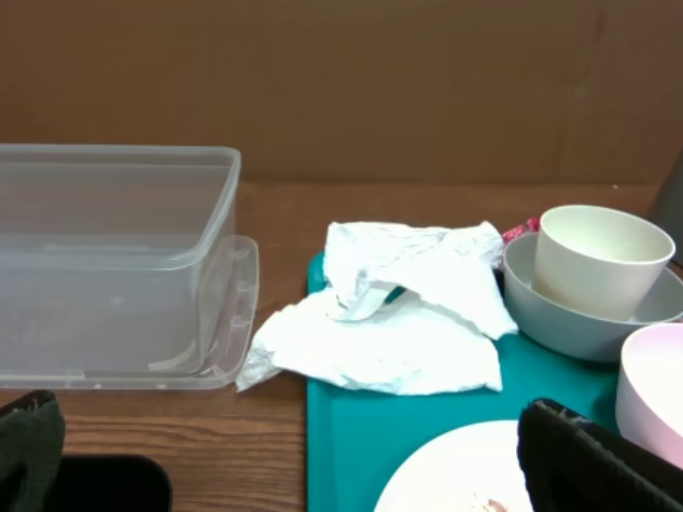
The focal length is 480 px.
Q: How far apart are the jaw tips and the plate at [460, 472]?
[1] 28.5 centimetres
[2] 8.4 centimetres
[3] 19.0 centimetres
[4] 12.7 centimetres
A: 3
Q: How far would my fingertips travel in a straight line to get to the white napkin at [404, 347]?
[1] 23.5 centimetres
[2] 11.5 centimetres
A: 1
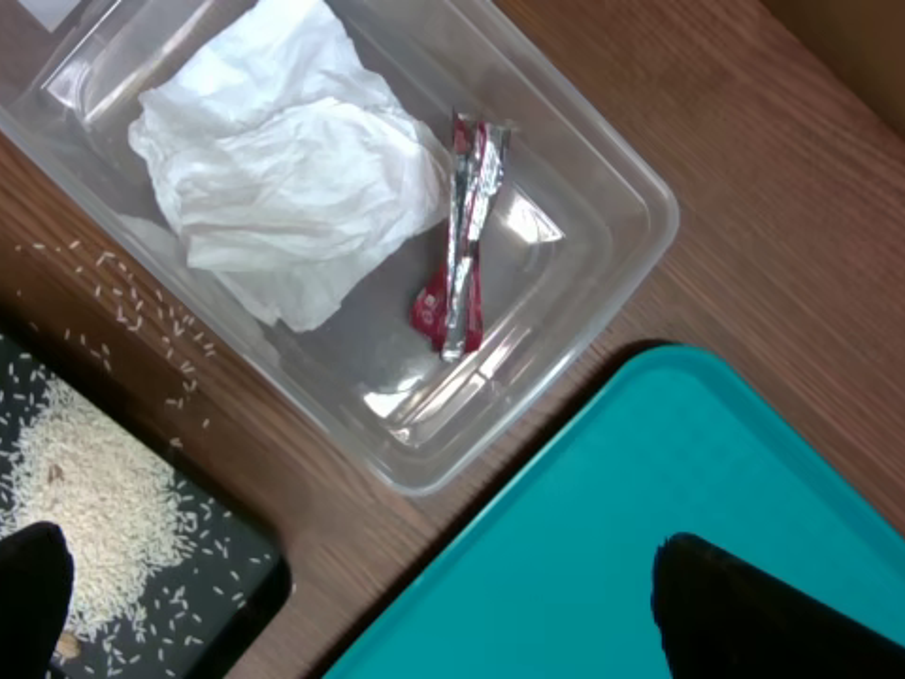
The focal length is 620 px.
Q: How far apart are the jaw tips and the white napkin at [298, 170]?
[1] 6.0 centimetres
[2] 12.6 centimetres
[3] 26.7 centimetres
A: 3
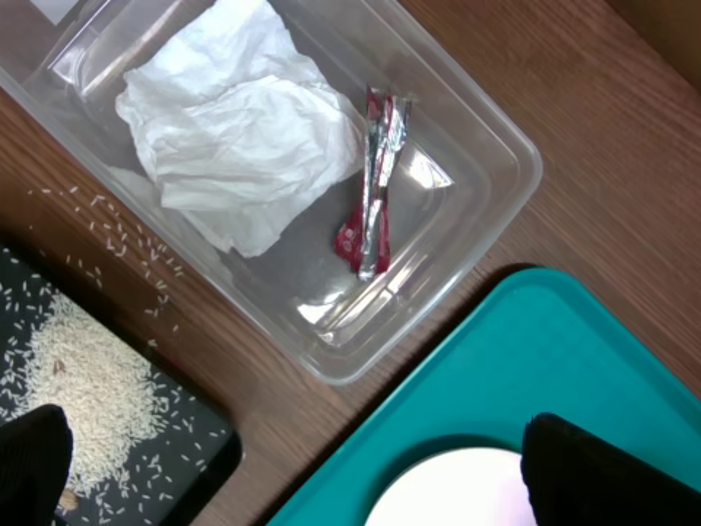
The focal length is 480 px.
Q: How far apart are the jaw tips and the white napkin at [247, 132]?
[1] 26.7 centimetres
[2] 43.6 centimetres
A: 1
